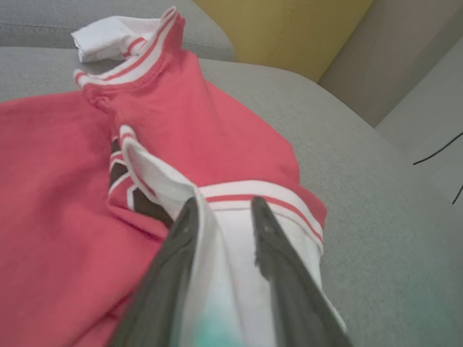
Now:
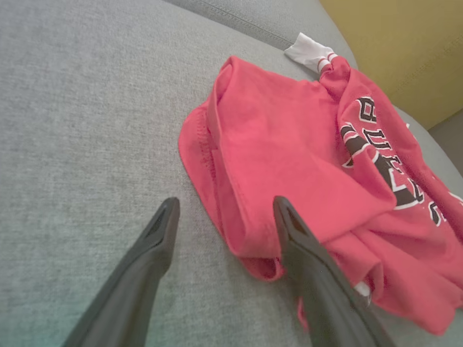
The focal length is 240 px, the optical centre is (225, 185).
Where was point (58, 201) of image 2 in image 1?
out of view
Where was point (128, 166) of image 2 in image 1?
out of view
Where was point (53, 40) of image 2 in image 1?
out of view
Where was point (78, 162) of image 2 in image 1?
out of view
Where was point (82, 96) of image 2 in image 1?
out of view
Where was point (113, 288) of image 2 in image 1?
on the gripper
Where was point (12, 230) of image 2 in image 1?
out of view
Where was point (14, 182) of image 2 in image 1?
out of view
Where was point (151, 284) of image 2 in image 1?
on the gripper
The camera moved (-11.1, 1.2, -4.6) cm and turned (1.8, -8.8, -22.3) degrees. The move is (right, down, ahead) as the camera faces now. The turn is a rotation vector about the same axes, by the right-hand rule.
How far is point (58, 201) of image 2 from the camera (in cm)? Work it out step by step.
Same point in image 1: out of view, so can't triangulate
Estimated depth ≈ 9.8 cm
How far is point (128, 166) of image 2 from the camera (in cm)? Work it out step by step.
Same point in image 1: out of view, so can't triangulate
Estimated depth ≈ 12.0 cm
